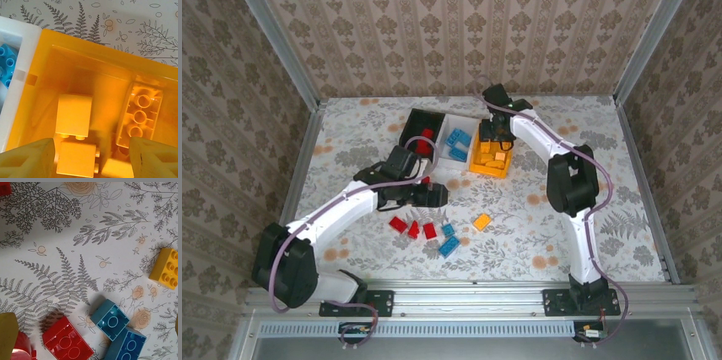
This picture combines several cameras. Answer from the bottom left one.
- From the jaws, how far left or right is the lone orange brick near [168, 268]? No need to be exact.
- 9 cm to the right
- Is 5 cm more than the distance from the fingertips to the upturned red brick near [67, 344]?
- no
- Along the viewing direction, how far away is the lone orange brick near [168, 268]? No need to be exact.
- about 22 cm
